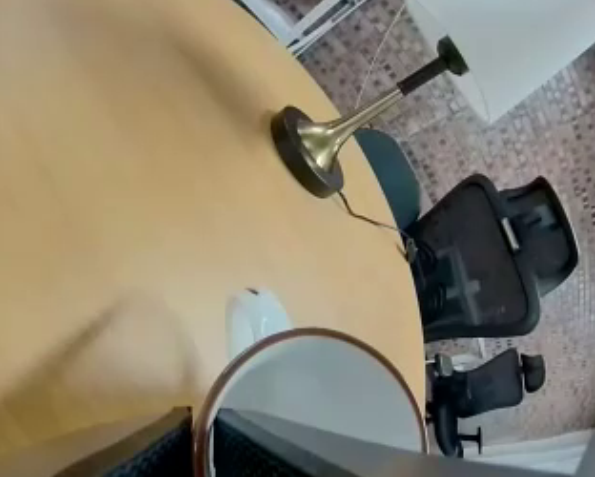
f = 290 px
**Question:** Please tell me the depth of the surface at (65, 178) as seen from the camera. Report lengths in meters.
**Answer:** 0.128 meters

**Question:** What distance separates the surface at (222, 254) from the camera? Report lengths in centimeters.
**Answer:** 20.6 centimeters

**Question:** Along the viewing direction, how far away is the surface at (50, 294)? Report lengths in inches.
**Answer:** 3.9 inches

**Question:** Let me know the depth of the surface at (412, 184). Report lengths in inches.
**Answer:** 44.5 inches

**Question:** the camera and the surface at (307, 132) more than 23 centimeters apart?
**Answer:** yes

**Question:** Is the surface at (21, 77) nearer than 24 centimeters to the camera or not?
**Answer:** yes

